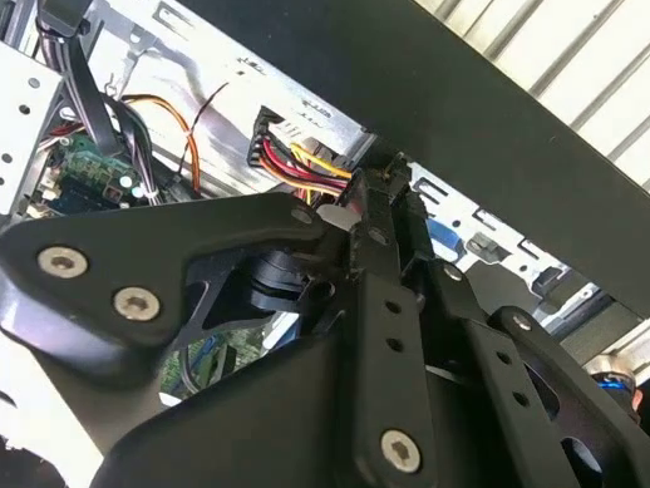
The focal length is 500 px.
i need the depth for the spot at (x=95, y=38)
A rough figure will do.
Maybe 24 cm.

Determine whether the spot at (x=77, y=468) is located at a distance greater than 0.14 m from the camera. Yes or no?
no

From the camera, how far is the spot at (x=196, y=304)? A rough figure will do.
Roughly 10 cm from the viewpoint.

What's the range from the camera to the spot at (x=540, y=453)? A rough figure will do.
7 cm or so.

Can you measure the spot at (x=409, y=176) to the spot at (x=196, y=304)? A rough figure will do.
It's about 9 cm.

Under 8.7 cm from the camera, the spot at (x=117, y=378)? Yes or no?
yes

